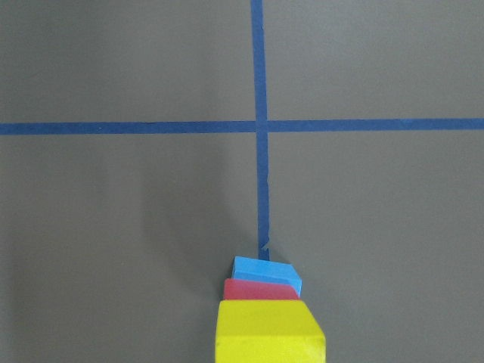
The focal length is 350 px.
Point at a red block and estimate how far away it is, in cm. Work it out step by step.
Position in the image: (237, 289)
Edge pixels: (224, 288), (294, 289)
Size in pixels = √((294 − 224)² + (289 − 288)²) = 70 px
True size ≈ 5.1 cm
Depth = focal length × true size ÷ size in pixels = 350 × 5.1 ÷ 70 = 25.5 cm
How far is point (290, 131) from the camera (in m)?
0.303
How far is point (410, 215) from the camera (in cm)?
30.8
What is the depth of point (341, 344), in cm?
30.9
